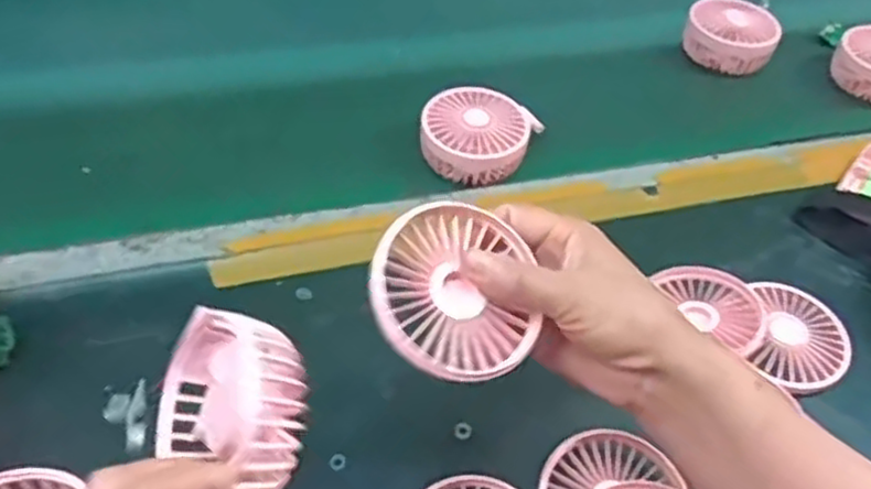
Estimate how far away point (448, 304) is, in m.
0.381
